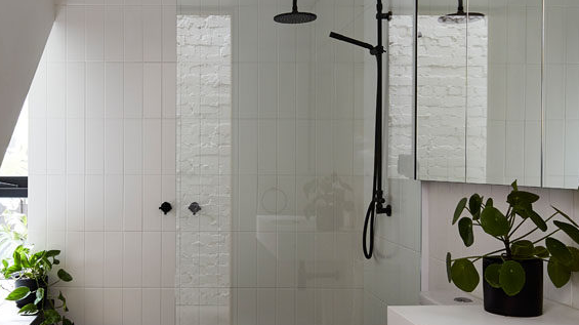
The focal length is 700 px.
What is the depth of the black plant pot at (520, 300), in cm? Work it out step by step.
Edges: (513, 260), (513, 317)
Physical size: about 15.2 cm
Size in pixels = 317 - 260 = 57 px
Depth = focal length * physical size / size in pixels = 700 * 15.2 / 57 = 186.7 cm
